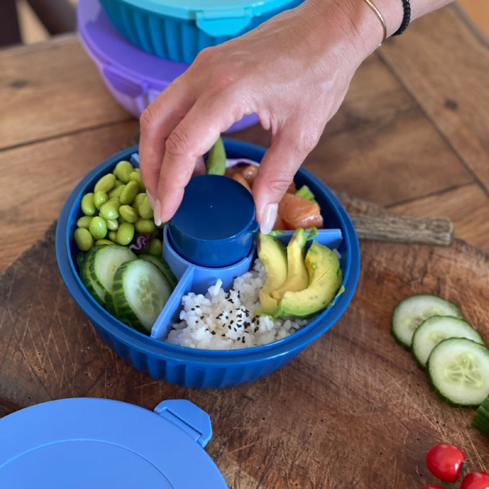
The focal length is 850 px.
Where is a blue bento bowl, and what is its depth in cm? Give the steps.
Location: (205, 359)
Edge pixels: (75, 300), (354, 290)
Size in the image = √((354 - 75)² + (300 - 290)²) = 279 px
Actual size ≈ 16.6 cm
Depth = focal length × actual size / size in the image = 850 × 16.6 / 279 = 50.6 cm
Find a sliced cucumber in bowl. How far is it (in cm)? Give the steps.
Location: (140, 293)
Edge pixels: (140, 260), (140, 332)
Size in the image = 332 - 260 = 72 px
Actual size ≈ 4.3 cm
Depth = focal length × actual size / size in the image = 850 × 4.3 / 72 = 50.8 cm
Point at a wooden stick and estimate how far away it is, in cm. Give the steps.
Location: (403, 229)
Edge pixels: (353, 224), (452, 233)
Size in the image = √((452 - 353)² + (233 - 224)²) = 99 px
Actual size ≈ 7.2 cm
Depth = focal length × actual size / size in the image = 850 × 7.2 / 99 = 61.8 cm
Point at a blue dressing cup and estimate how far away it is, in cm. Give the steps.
Location: (213, 222)
Edge pixels: (200, 265), (228, 177)
Size in the image = √((228 - 200)² + (265 - 177)²) = 92 px
Actual size ≈ 5.6 cm
Depth = focal length × actual size / size in the image = 850 × 5.6 / 92 = 51.7 cm
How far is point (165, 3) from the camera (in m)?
0.563
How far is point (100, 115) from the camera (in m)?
0.678
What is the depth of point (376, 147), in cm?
68.2
